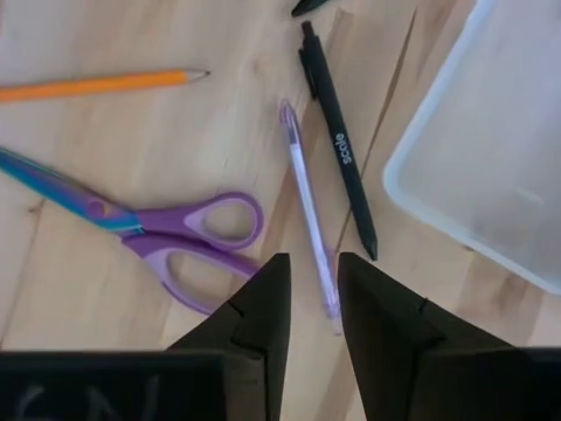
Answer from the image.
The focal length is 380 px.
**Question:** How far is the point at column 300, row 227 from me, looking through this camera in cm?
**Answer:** 23.3 cm.

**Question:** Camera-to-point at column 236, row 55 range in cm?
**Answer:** 21.9 cm.

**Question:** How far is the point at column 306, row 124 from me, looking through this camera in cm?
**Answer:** 22.5 cm.

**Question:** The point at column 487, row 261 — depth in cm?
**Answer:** 23.8 cm.

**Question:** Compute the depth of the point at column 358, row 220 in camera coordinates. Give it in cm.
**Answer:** 22.8 cm.

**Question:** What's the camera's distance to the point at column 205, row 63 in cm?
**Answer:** 21.9 cm.

